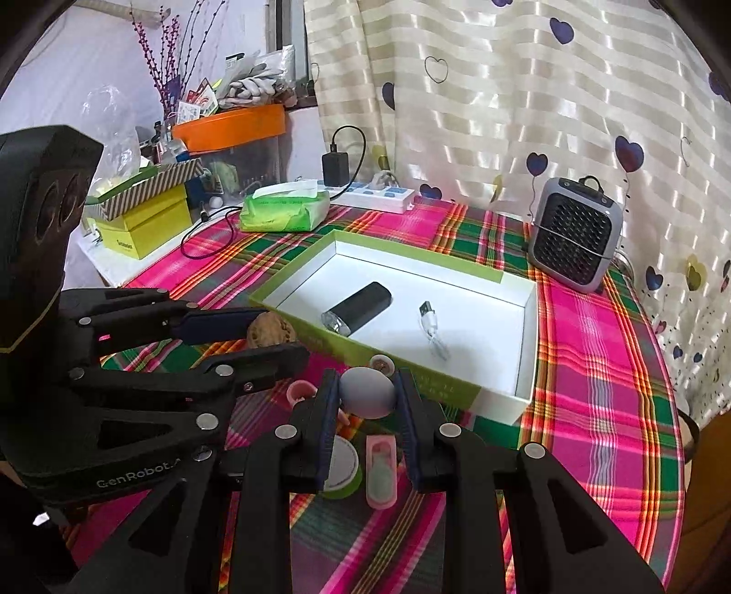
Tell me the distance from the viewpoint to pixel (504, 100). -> 340 mm
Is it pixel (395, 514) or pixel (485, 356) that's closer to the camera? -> Pixel (395, 514)
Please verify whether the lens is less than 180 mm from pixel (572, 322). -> No
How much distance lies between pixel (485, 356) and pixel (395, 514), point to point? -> 149 mm
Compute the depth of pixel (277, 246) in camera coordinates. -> 383 mm
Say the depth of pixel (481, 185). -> 462 mm
